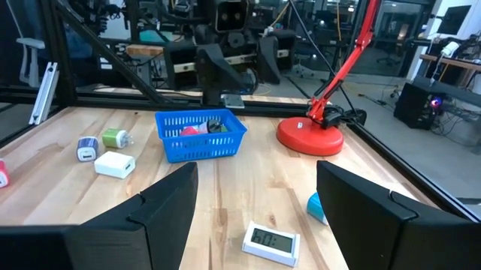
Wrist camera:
To keep the white block at pixel (114,164) in the shot while discarding one half, right or left, which half goes? Right.
Where would the white block at pixel (114,164) land, bottom or top, once the image is given a quarter-turn counterclockwise? Bottom.
